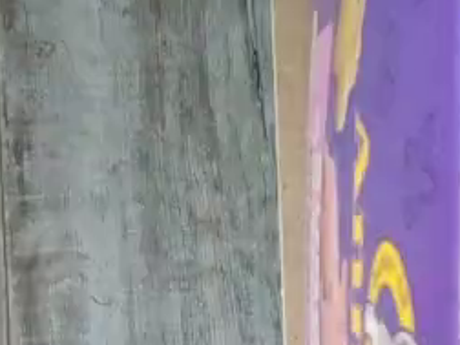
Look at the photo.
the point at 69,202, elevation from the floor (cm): 0.0
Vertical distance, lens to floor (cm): 37.8
